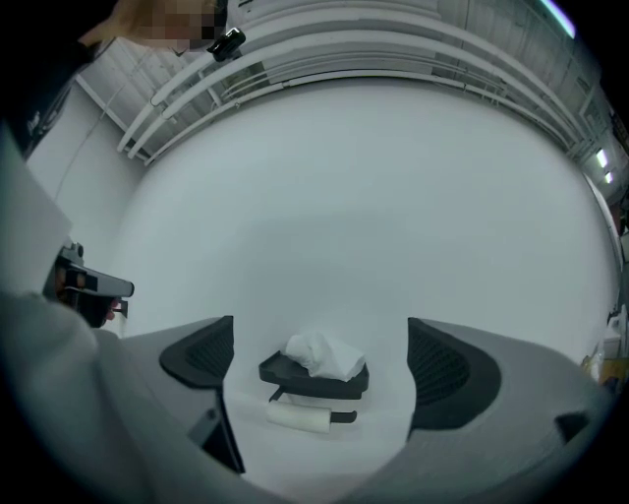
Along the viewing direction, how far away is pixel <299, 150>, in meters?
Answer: About 0.493 meters
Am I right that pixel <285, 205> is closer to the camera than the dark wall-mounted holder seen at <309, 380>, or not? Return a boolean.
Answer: False
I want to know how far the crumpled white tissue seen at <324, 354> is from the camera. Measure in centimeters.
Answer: About 17.7 centimeters
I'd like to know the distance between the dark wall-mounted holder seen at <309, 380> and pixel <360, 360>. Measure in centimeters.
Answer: About 7.8 centimeters
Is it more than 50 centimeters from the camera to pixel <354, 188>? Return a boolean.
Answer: False
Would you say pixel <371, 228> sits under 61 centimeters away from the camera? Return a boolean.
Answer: True
